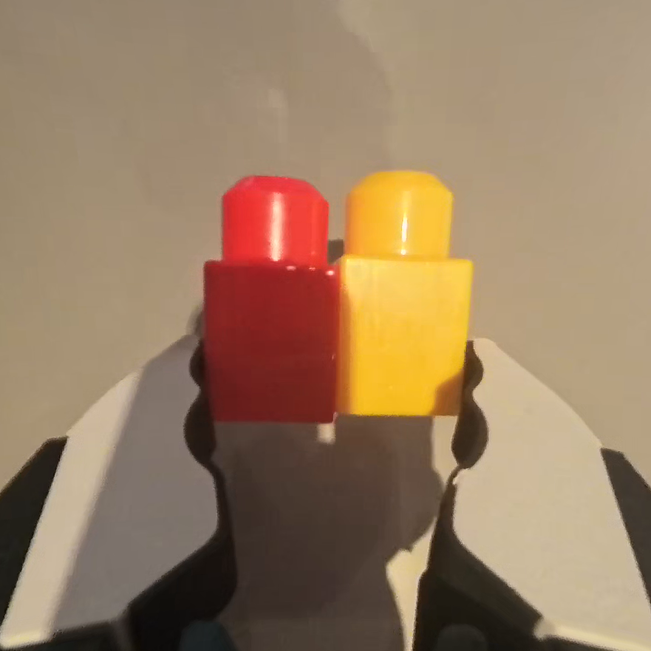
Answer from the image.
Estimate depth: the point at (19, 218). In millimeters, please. The point at (19, 218) has a depth from the camera of 207 millimeters.
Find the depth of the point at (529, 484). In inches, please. Measured from the camera, the point at (529, 484) is 3 inches away.
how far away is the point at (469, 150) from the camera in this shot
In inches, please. From the lens, the point at (469, 150) is about 9 inches away.
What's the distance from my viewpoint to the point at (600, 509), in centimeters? From the viewpoint of this photo, the point at (600, 509) is 7 centimeters away.
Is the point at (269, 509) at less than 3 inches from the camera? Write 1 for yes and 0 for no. 0
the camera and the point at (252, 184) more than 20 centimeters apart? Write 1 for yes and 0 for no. 0
